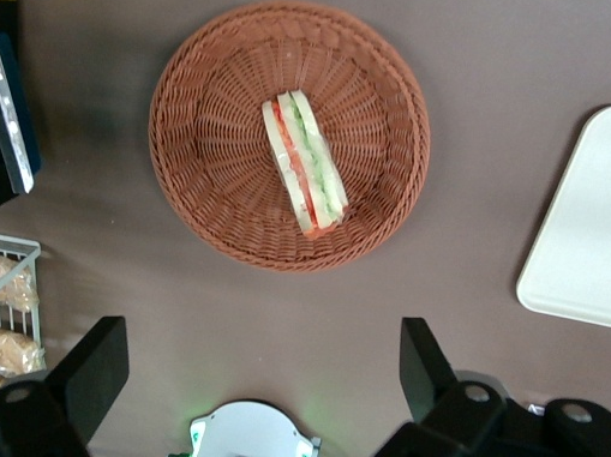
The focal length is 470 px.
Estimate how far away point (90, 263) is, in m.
0.629
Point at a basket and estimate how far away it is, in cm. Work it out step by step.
Pixel: (265, 49)
Opposite edges: (151, 118), (427, 153)
Span in the image = sqrt((427 - 151)^2 + (153 - 118)^2) = 278 px
True span ≈ 28.8 cm
Depth = focal length * true span / span in the image = 470 * 28.8 / 278 = 48.7 cm
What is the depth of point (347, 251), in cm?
51.9
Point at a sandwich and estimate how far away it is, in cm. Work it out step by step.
Pixel: (307, 169)
Opposite edges: (280, 172), (329, 154)
Span in the image = sqrt((329 - 280)^2 + (172 - 154)^2) = 52 px
True span ≈ 5.0 cm
Depth = focal length * true span / span in the image = 470 * 5.0 / 52 = 45.2 cm
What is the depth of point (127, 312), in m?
0.654
